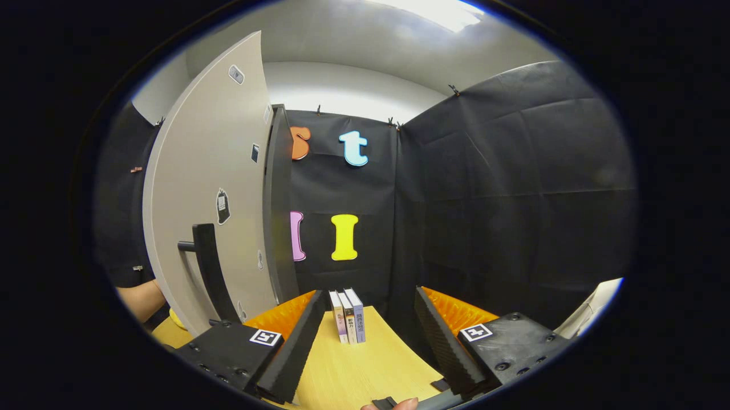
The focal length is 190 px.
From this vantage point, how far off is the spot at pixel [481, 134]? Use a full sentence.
Along the camera's viewing axis, the spot at pixel [481, 134] is 34.7 cm out.
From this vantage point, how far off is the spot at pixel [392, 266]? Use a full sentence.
Along the camera's viewing axis, the spot at pixel [392, 266] is 72.2 cm out.
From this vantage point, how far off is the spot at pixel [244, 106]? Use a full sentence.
Along the camera's viewing axis, the spot at pixel [244, 106] is 11.8 cm out.
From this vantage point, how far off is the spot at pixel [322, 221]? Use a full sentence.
Along the camera's viewing axis, the spot at pixel [322, 221] is 61.5 cm out.
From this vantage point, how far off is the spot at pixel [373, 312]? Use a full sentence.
Along the camera's viewing axis, the spot at pixel [373, 312] is 45.4 cm out.
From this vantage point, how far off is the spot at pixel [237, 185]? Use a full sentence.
Along the camera's viewing axis, the spot at pixel [237, 185] is 13.7 cm out.
